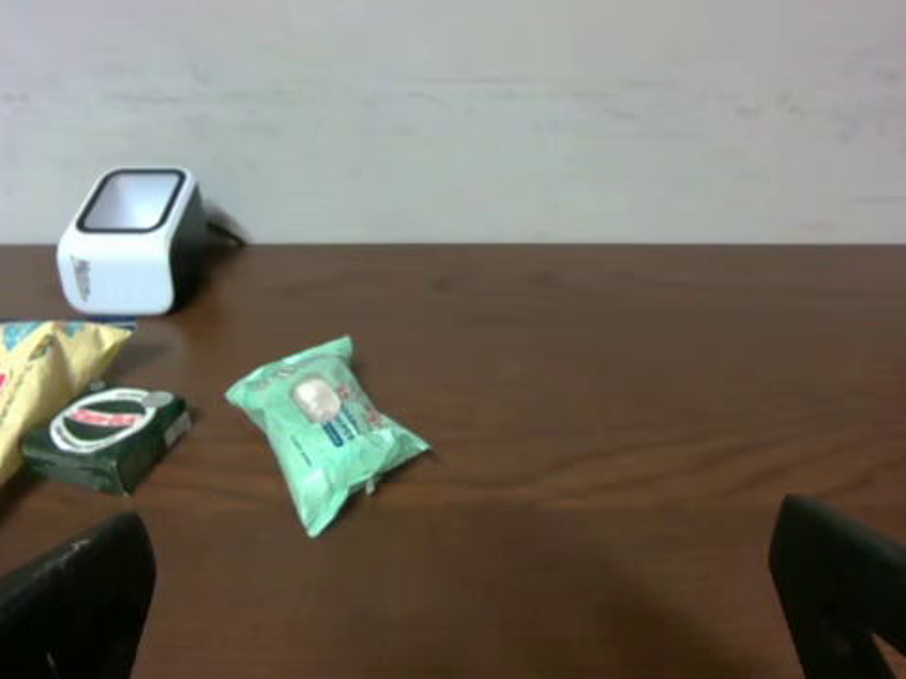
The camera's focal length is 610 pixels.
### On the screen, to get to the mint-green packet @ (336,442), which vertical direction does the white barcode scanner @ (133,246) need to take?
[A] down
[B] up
A

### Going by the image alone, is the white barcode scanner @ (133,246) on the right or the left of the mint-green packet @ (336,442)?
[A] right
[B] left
B

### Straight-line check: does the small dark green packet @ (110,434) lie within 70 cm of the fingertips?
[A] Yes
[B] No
A

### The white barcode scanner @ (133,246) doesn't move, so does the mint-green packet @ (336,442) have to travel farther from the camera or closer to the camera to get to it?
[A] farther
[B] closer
A

